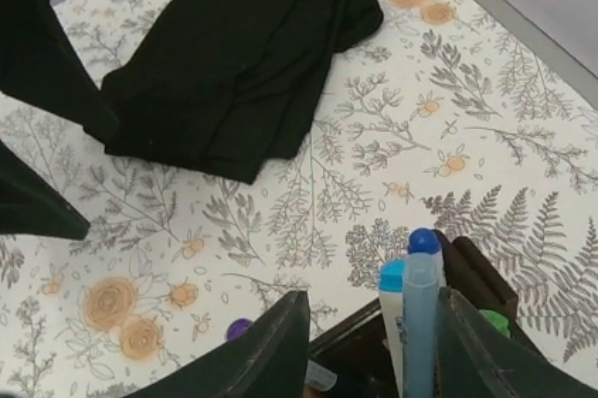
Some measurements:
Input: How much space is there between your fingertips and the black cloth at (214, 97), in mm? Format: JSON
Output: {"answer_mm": 345}
